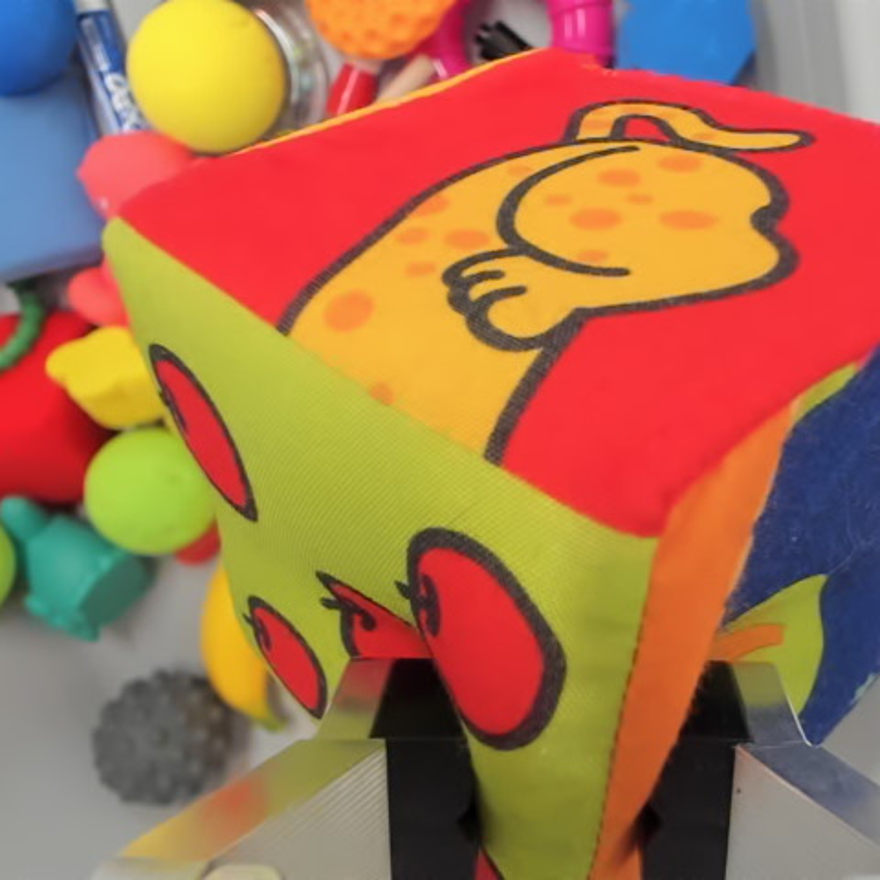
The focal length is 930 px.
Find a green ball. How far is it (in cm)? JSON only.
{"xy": [147, 494], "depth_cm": 43.4}
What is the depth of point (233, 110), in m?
0.39
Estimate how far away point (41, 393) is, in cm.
43.1
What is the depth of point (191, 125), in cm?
38.8
